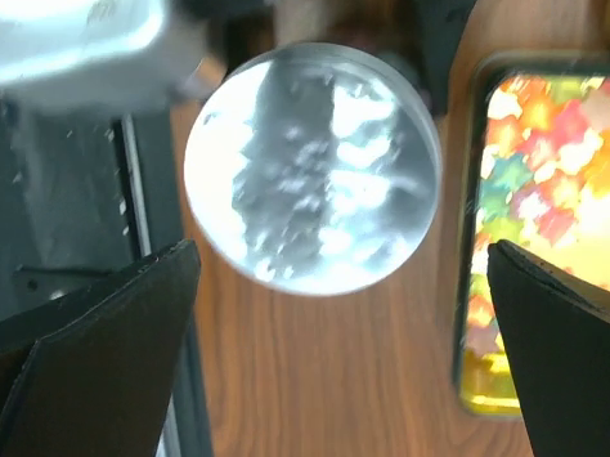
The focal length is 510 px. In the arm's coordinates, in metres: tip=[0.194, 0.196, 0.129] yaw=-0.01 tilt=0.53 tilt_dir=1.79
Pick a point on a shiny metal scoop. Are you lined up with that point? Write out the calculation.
Shiny metal scoop: pixel (313, 149)
Where the gripper would land: (349, 220)
Gap right in the picture ≈ -0.012 m
Gap up in the picture ≈ 0.024 m
Picture right, in the arm's axes = (cos(yaw), sin(yaw)) = (cos(-0.01), sin(-0.01)) = (1.000, -0.010)
Picture up, in the arm's axes = (-sin(yaw), cos(yaw)) = (0.010, 1.000)
Move = gap right × picture right + gap up × picture up = -0.012 × (1.000, -0.010) + 0.024 × (0.010, 1.000) = (-0.012, 0.024) m
Goal = tip + move = (0.194, 0.196) + (-0.012, 0.024) = (0.182, 0.220) m
Distance to move = √((-0.012)² + 0.024²) = 0.027 m
Lined up (within 0.02 m)? 0.027 ≥ 0.02, so no
